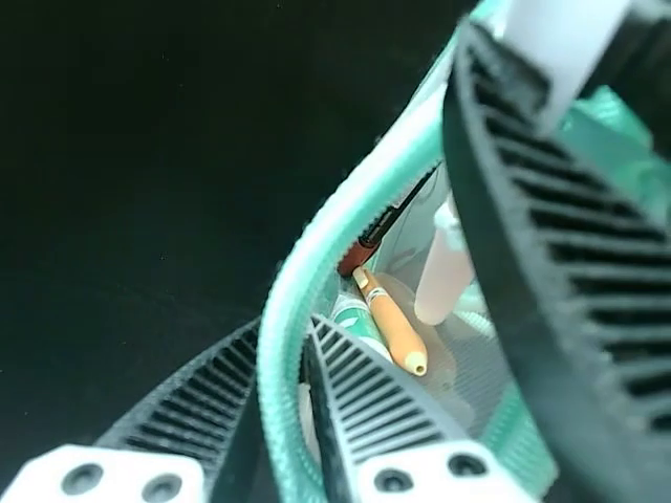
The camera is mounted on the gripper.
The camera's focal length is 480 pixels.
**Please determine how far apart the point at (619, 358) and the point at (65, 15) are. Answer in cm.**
Just about 24.9 cm.

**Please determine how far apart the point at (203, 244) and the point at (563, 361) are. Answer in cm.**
Just about 18.6 cm.

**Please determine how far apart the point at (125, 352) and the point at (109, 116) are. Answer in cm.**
Just about 11.2 cm.

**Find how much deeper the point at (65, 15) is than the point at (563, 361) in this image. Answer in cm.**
The point at (65, 15) is 15.1 cm farther back.

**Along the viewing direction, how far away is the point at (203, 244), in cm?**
The point at (203, 244) sits about 22.8 cm away.

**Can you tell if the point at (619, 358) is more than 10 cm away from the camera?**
No.

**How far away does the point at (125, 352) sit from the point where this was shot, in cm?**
Roughly 23.2 cm.

